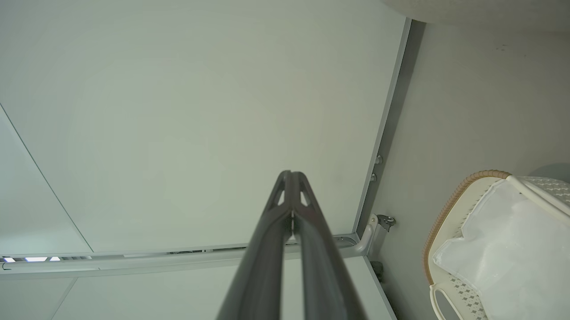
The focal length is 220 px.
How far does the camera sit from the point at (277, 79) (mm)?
650 millimetres.
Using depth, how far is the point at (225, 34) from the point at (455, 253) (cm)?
74.7 centimetres.
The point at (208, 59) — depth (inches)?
23.9 inches.
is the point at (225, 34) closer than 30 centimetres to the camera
No.
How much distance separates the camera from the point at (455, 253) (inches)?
17.2 inches.
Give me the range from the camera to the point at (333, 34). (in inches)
23.6 inches.
